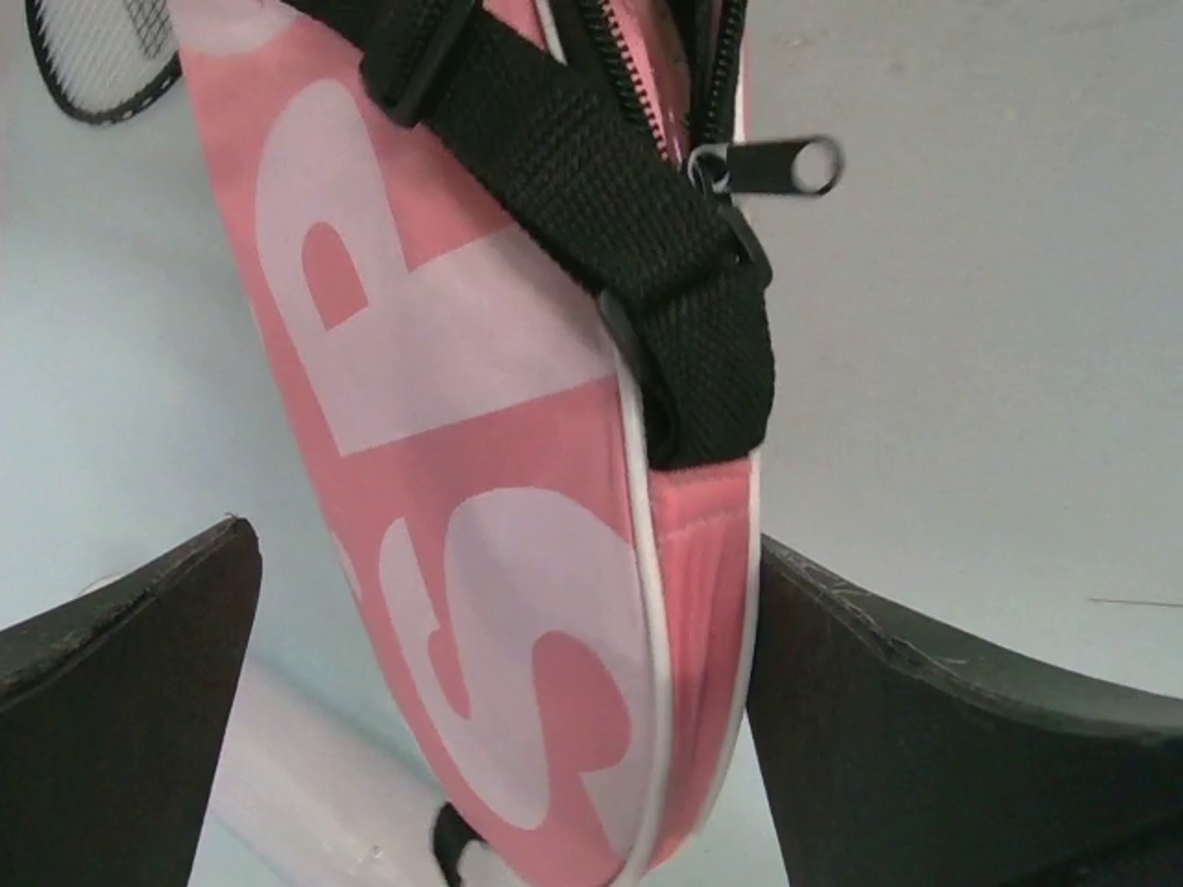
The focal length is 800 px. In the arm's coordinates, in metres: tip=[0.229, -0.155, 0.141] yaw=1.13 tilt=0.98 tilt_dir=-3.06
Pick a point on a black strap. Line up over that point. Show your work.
Black strap: pixel (655, 248)
Where the gripper would land: (482, 539)
Error right in the picture ≈ 0.046 m
Error up in the picture ≈ 0.045 m
Picture right, in the arm's axes = (cos(yaw), sin(yaw)) = (cos(1.13), sin(1.13)) = (0.427, 0.904)
Picture up, in the arm's axes = (-sin(yaw), cos(yaw)) = (-0.904, 0.427)
Move = error right × picture right + error up × picture up = 0.046 × (0.427, 0.904) + 0.045 × (-0.904, 0.427) = (-0.021, 0.061) m
Target = tip + move = (0.229, -0.155) + (-0.021, 0.061) = (0.208, -0.094) m
Length of the move = √((-0.021)² + 0.061²) = 0.065 m
Lined up to begin with (within 0.02 m)? 0.065 ≥ 0.02, so no
